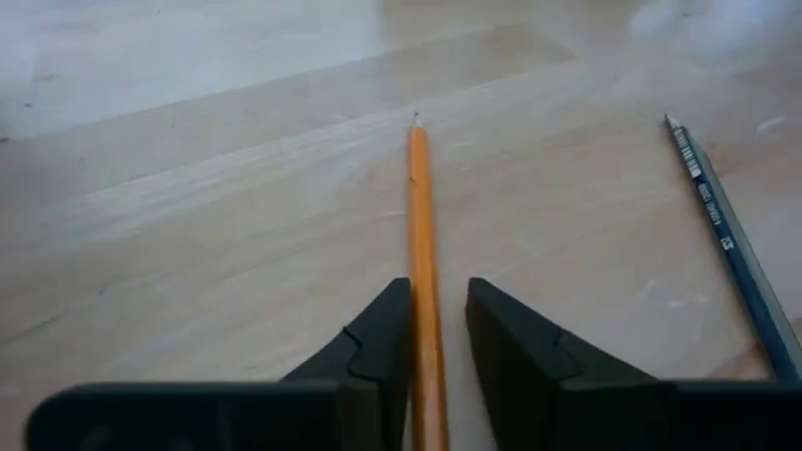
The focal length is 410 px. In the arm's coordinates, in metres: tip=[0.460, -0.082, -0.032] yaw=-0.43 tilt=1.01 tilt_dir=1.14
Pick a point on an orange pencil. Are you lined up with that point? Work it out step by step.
Orange pencil: at (430, 401)
Going straight down, the gripper lands at: (441, 299)
Gap right in the picture ≈ -0.005 m
Gap up in the picture ≈ -0.028 m
Picture right, in the arm's axes = (cos(yaw), sin(yaw)) = (cos(-0.43), sin(-0.43)) = (0.909, -0.417)
Picture up, in the arm's axes = (-sin(yaw), cos(yaw)) = (0.417, 0.909)
Move = gap right × picture right + gap up × picture up = -0.005 × (0.909, -0.417) + (-0.028) × (0.417, 0.909) = (-0.016, -0.023) m
Target = tip + move = (0.460, -0.082) + (-0.016, -0.023) = (0.444, -0.105) m
Length of the move = √((-0.016)² + (-0.023)²) = 0.028 m
Lined up (within 0.02 m)? 0.028 ≥ 0.02, so no
